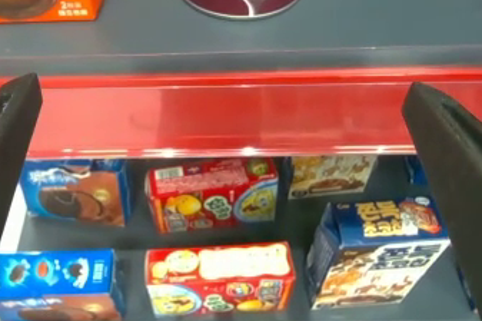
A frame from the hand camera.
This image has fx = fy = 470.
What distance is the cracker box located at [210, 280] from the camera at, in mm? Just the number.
470
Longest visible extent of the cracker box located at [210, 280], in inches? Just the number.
6
